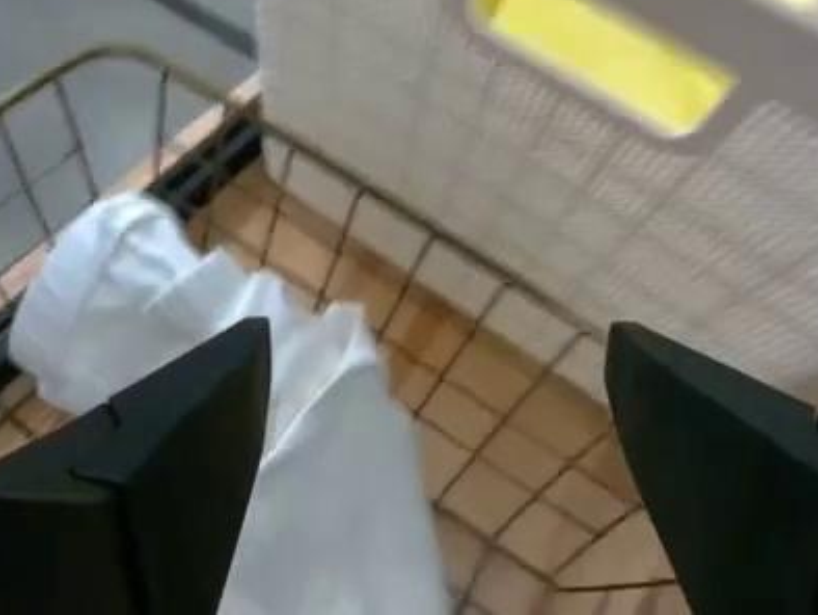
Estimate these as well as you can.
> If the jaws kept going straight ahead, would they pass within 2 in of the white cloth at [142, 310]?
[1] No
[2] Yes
[1]
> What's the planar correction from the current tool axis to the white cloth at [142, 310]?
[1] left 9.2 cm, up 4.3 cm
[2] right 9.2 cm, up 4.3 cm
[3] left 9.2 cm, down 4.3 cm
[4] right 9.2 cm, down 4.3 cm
[3]
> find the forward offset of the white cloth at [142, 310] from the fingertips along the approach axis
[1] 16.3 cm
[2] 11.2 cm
[2]
